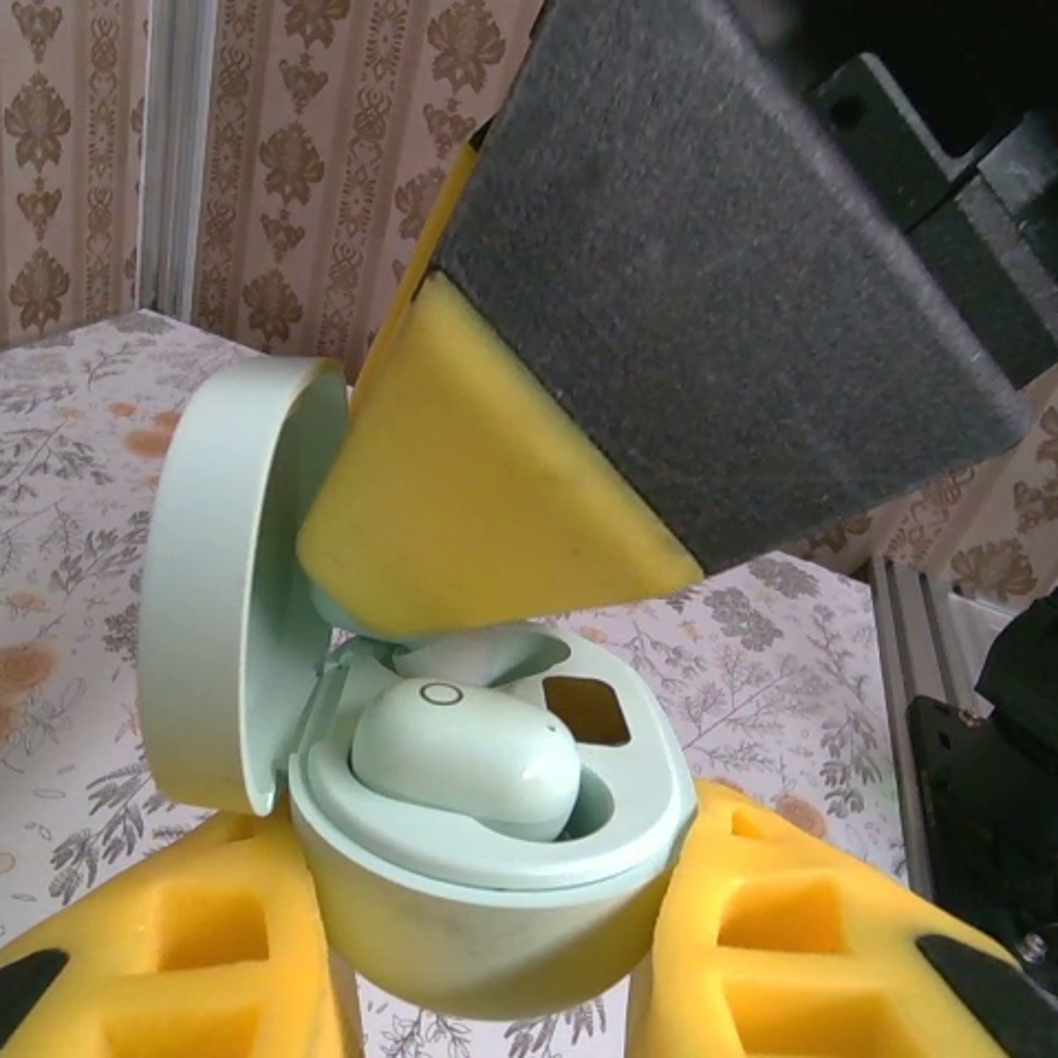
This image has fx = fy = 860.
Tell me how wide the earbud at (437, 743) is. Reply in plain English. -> The earbud at (437, 743) is roughly 12 mm across.
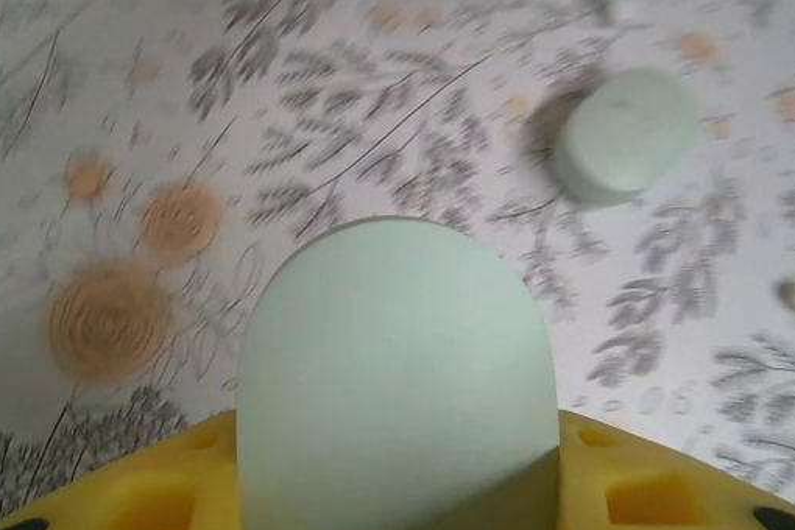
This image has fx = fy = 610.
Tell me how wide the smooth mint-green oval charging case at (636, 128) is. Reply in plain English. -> The smooth mint-green oval charging case at (636, 128) is roughly 39 mm across.
